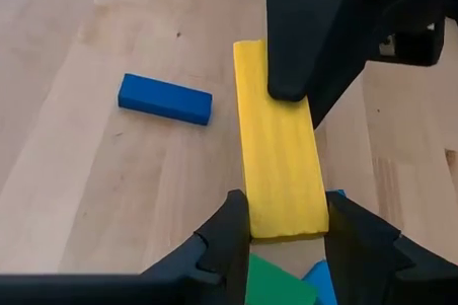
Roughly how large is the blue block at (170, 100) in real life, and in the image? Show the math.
True size ≈ 7.1 cm
Edges: (119, 89), (211, 109)
Apparent size = √((211 − 119)² + (109 − 89)²) = 94 px
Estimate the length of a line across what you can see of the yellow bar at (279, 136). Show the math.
True size ≈ 2.3 cm
Edges: (241, 142), (313, 132)
Apparent size = √((313 − 241)² + (142 − 132)²) = 73 px
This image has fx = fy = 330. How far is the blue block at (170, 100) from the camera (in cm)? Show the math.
Distance from the camera = focal length × true size / apparent size = 330 × 7.1 / 94 = 24.9 cm
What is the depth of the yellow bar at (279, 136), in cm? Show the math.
Distance from the camera = focal length × true size / apparent size = 330 × 2.3 / 73 = 10.4 cm
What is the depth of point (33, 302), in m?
0.036
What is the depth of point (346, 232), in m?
0.080
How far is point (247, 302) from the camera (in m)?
0.210
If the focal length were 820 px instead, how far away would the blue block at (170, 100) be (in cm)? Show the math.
Distance from the camera = focal length × true size / apparent size = 820 × 7.1 / 94 = 61.9 cm
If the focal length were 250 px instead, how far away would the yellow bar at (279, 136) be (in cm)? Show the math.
Distance from the camera = focal length × true size / apparent size = 250 × 2.3 / 73 = 7.9 cm
